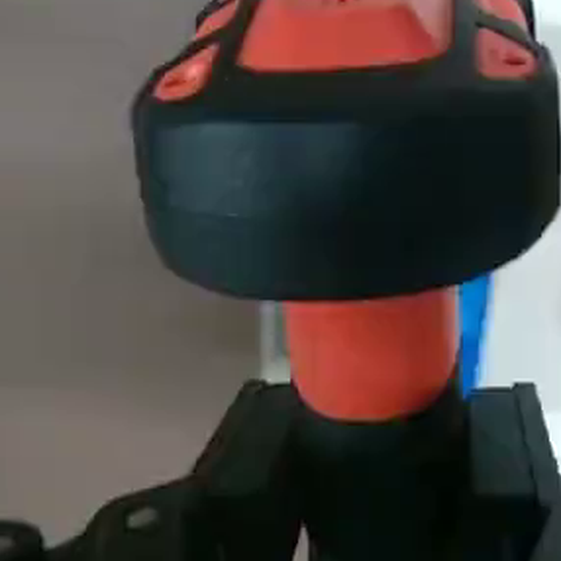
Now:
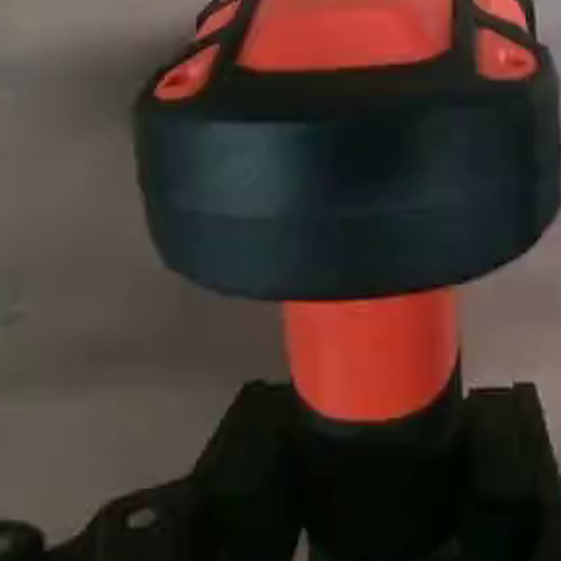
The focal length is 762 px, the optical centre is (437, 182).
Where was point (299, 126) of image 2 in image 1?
on the gripper
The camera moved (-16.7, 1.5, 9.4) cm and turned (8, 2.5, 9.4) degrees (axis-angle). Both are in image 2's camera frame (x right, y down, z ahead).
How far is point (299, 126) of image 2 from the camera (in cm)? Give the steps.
Same point in image 1: it moves with the camera, so can't triangulate
Depth ≈ 8.3 cm
